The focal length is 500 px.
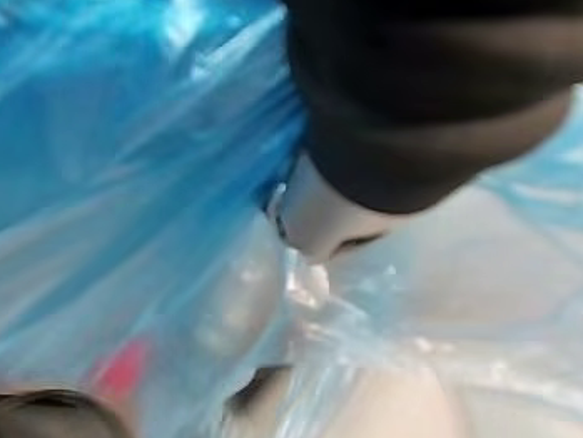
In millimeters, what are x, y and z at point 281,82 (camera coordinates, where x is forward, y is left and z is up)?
(102, 2, 28)

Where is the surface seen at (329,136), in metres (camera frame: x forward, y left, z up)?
(0.083, -0.006, 0.014)

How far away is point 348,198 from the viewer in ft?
0.316

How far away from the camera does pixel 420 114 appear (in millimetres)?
73

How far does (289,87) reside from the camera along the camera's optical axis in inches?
4.04

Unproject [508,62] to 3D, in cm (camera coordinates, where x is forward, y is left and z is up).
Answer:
(6.7, -2.8, 2.0)

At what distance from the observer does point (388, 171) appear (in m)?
0.084

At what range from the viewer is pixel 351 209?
0.328 feet

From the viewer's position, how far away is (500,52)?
0.066 meters

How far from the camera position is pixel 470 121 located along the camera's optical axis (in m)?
0.076

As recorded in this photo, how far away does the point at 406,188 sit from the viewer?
0.292ft

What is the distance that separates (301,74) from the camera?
78 millimetres
